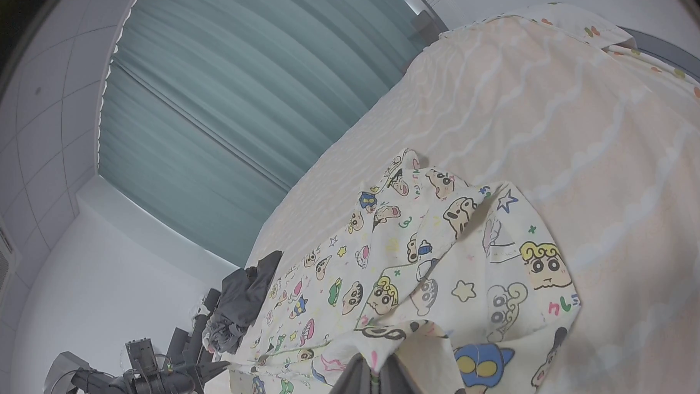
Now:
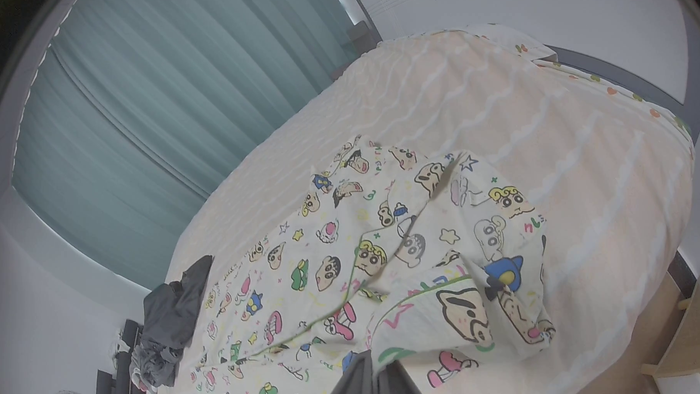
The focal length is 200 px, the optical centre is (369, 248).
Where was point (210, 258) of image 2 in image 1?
[280, 254]
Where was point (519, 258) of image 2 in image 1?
[510, 352]
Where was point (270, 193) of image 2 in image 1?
[331, 200]
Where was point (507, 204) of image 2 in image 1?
[537, 269]
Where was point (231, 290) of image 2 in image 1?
[287, 288]
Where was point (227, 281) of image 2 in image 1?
[286, 278]
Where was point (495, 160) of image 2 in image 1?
[546, 195]
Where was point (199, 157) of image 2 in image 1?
[280, 155]
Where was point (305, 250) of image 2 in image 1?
[343, 268]
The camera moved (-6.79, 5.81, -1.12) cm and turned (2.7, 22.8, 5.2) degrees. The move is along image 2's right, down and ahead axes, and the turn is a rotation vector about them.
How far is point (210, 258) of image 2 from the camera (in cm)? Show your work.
Same point in image 1: (280, 254)
Lens distortion: too large to triangulate
Depth ≈ 52.1 cm
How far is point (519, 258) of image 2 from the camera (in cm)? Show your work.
Same point in image 1: (510, 352)
Lens distortion: too large to triangulate
Depth ≈ 13.5 cm
